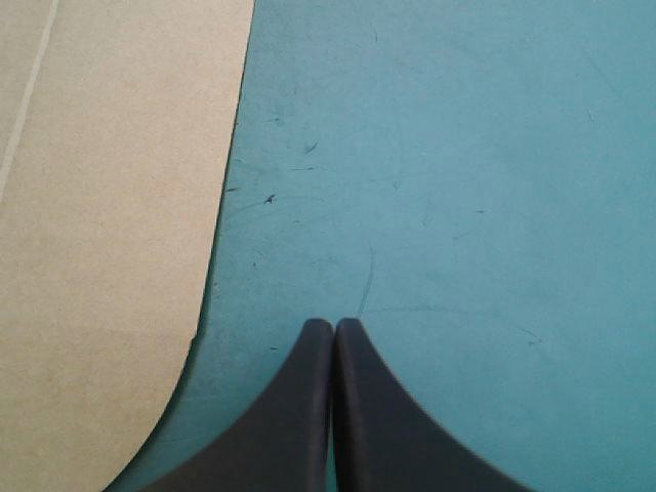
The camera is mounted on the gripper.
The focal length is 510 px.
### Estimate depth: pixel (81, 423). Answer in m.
Roughly 0.207 m from the viewpoint.

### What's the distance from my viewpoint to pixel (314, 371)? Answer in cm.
The camera is 9.2 cm from pixel (314, 371).

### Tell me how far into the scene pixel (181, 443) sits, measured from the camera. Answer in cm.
21.0 cm or so.

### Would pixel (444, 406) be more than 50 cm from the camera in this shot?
No.

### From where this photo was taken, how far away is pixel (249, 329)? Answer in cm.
The depth is 22.3 cm.

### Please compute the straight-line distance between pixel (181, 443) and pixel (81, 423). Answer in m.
roughly 0.041 m

